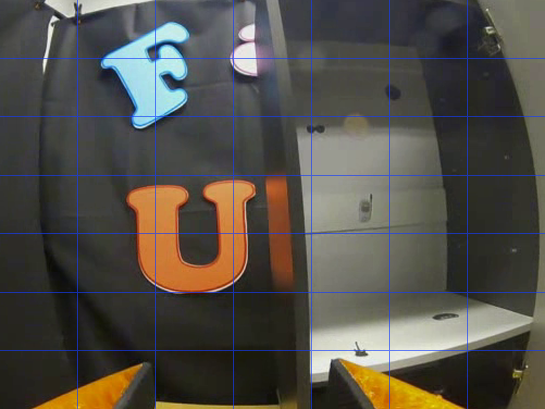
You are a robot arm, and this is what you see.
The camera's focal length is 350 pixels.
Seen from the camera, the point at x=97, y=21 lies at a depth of 826 millimetres.
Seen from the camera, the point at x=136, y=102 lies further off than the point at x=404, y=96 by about 182 millimetres.
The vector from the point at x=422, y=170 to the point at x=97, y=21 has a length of 1006 millimetres.
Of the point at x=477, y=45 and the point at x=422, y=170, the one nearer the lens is the point at x=477, y=45.
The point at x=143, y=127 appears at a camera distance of 789 millimetres.
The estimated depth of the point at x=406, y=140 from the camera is 606 millimetres.
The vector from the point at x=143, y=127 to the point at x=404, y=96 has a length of 597 millimetres.
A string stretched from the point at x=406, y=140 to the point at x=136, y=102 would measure 639 millimetres.
